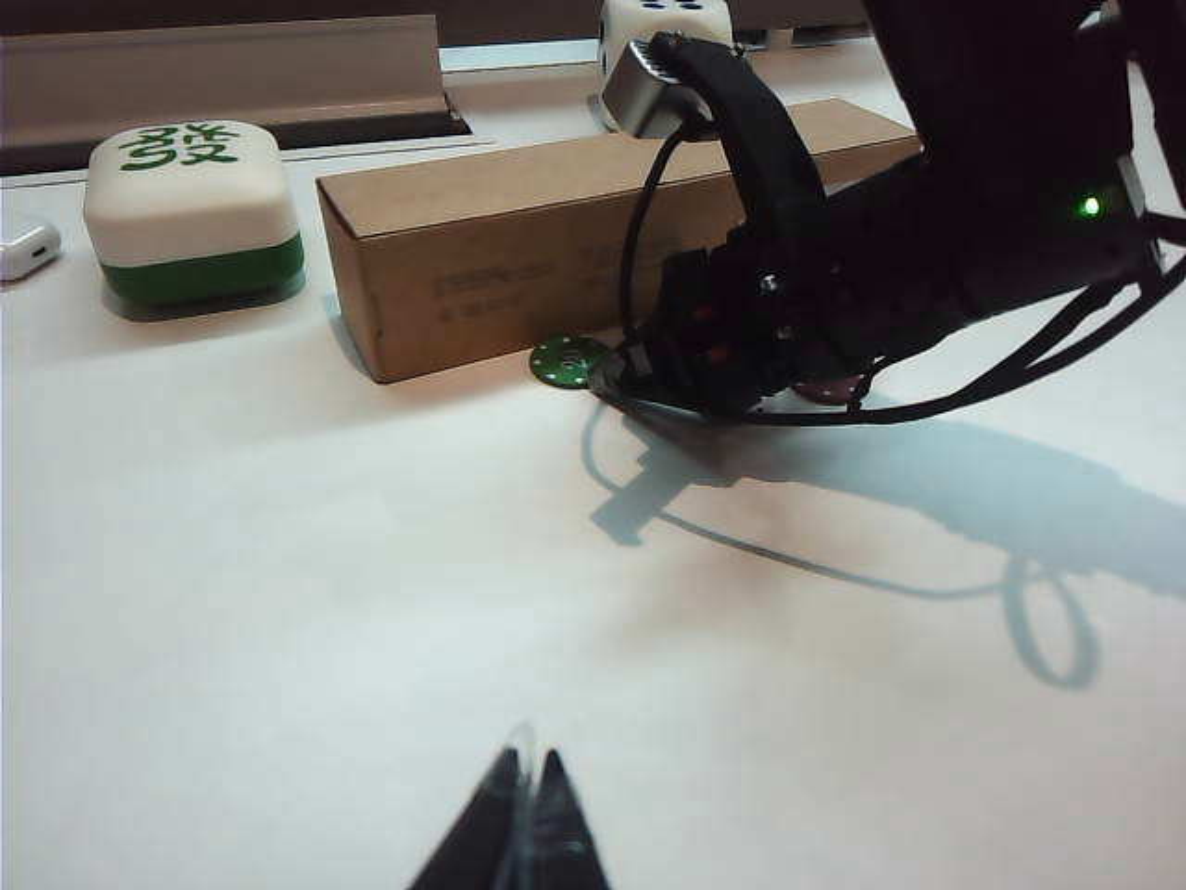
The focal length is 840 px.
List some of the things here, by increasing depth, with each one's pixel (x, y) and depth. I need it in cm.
brown cardboard box: [438, 266]; 34.0 cm
white plastic device: [28, 243]; 40.6 cm

